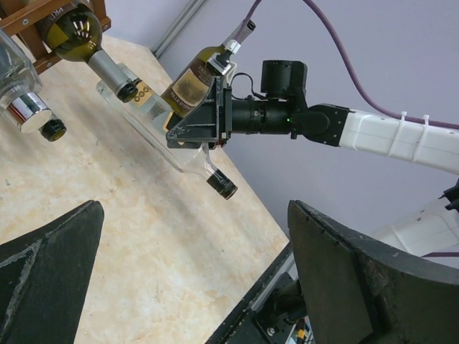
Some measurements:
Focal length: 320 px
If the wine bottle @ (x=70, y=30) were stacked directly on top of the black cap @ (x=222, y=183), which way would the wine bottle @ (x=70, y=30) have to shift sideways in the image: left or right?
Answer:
right
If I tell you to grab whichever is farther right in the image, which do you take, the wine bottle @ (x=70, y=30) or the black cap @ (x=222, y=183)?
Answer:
the black cap
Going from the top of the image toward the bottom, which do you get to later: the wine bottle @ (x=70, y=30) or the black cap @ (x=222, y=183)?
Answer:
the black cap
